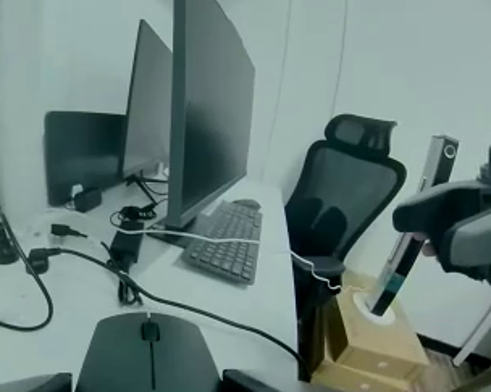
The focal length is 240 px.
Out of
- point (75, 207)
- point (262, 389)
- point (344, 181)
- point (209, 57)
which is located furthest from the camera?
point (344, 181)

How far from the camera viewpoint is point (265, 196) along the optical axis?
114.9 cm

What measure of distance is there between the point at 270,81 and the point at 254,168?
1.607 feet

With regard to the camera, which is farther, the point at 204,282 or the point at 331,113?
the point at 331,113

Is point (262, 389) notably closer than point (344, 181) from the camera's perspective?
Yes

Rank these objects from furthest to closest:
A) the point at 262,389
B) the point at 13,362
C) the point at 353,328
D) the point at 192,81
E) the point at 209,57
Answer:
1. the point at 353,328
2. the point at 209,57
3. the point at 192,81
4. the point at 13,362
5. the point at 262,389

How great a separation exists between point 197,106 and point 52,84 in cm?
44.9

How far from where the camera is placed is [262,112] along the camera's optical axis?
1439 mm

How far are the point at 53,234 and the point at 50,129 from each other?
0.827ft

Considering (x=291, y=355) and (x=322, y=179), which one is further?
(x=322, y=179)

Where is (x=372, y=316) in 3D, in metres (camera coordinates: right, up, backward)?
(0.641, -0.527, -1.106)

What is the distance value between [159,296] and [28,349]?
199 mm

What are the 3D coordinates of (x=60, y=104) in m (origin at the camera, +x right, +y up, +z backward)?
(-0.434, 0.265, -0.501)

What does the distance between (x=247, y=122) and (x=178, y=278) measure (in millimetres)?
477

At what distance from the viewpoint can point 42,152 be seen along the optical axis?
46.1 centimetres

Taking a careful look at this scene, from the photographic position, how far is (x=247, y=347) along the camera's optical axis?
0.28 metres

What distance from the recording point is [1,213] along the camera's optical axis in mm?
199

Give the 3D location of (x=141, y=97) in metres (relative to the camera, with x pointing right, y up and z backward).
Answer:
(-0.231, 0.249, -0.554)

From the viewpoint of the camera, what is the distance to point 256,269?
0.45 metres

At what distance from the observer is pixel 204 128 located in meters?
0.34

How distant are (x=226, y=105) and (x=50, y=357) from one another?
465mm

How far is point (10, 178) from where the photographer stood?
486 millimetres

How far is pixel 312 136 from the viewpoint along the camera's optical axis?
1468mm
